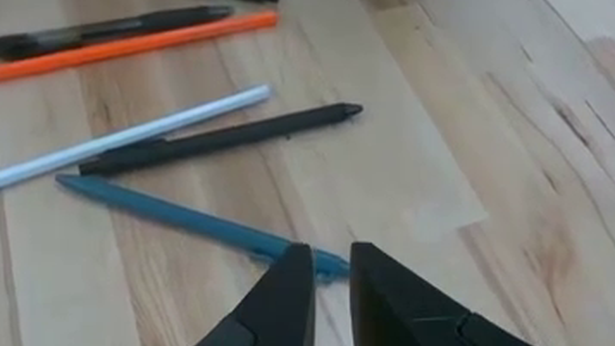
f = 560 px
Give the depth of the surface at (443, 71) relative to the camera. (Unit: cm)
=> about 33.5cm
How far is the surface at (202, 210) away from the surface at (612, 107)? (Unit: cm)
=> about 25.1cm
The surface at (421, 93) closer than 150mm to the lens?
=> nope
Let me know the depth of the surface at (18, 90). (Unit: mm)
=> about 277mm
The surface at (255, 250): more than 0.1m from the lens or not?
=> yep
